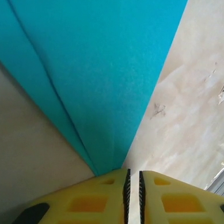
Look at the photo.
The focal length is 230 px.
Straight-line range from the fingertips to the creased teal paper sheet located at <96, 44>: 0.060 metres.
